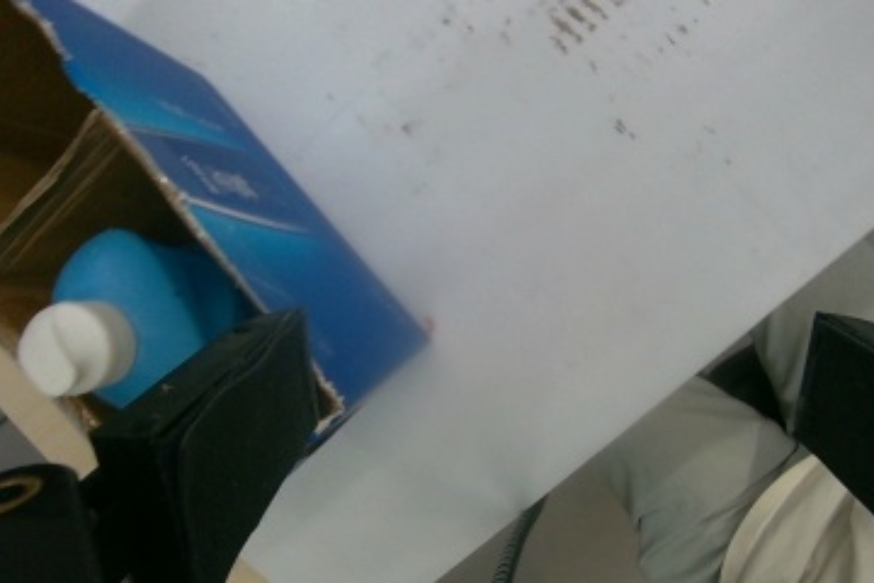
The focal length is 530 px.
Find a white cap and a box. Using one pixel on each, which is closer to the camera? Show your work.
White cap: at (76, 346), depth ≈ 17.6 cm
Box: at (108, 127), depth ≈ 21.0 cm
Depths: 17.6 < 21.0
Closer to the camera: white cap
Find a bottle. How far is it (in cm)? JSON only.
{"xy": [146, 297], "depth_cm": 20.4}
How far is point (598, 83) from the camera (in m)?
0.352
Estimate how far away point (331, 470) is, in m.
0.381
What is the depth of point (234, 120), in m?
0.347
